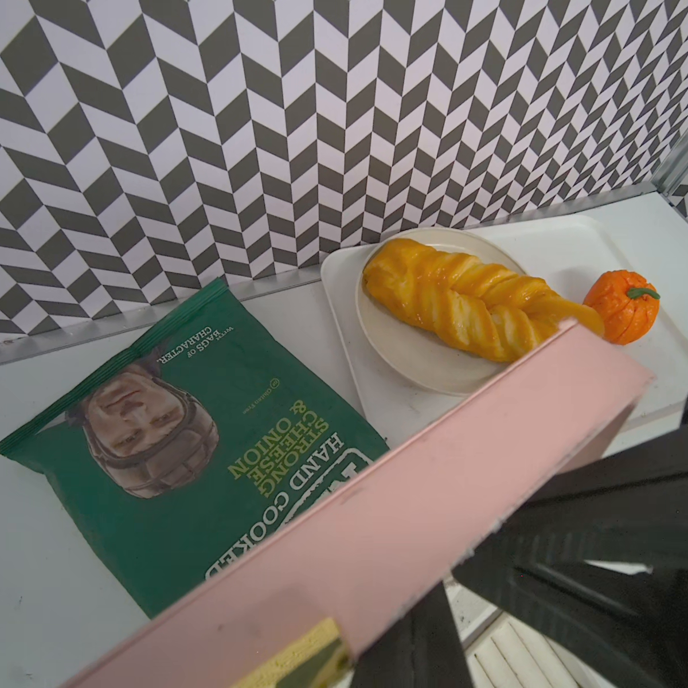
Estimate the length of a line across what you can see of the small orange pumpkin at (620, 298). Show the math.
Actual span ≈ 7.4 cm
Endpoints: (605, 273), (643, 335)
Apparent span = √((643 − 605)² + (335 − 273)²) = 73 px
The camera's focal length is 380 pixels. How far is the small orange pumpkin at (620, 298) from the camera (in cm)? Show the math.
Distance from the camera = focal length × actual span ÷ apparent span = 380 × 7.4 ÷ 73 = 38.5 cm
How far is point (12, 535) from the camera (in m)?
0.272
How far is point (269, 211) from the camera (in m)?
0.354
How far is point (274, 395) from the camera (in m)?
0.332
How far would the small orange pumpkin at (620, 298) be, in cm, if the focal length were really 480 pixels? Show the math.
Distance from the camera = focal length × actual span ÷ apparent span = 480 × 7.4 ÷ 73 = 48.7 cm
